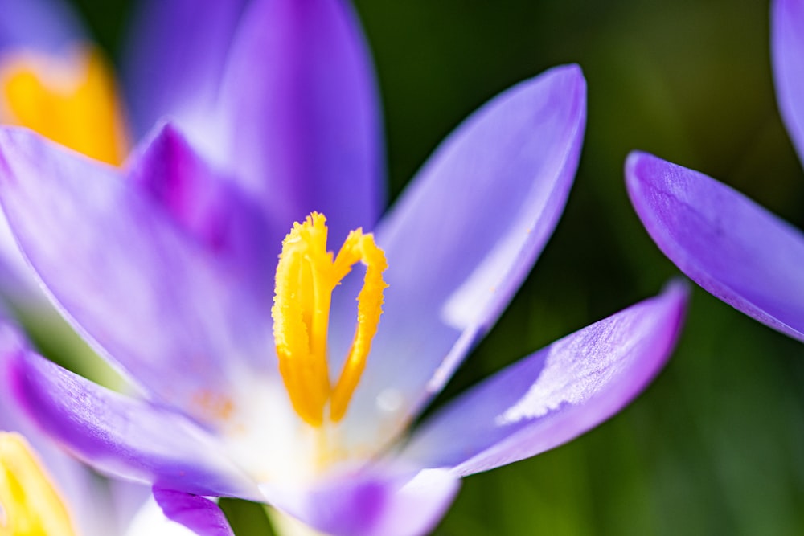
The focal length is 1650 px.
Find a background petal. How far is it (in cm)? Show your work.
Position in the image: (466, 243)
Endpoints: (354, 435), (569, 66)
Apparent span = √((569 - 354)² + (435 - 66)²) = 427 px
Physical span ≈ 3.4 cm
Depth = focal length · physical span / apparent span = 1650 · 3.4 / 427 = 13.1 cm
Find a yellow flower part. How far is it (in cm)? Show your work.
Position in the image: (313, 315)
Endpoints: (314, 426), (326, 218)
Apparent span = √((326 - 314)² + (426 - 218)²) = 208 px
Physical span ≈ 1.6 cm
Depth = focal length · physical span / apparent span = 1650 · 1.6 / 208 = 12.7 cm
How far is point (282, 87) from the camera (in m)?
0.139
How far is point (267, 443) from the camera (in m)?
0.132
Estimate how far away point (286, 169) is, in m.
0.139
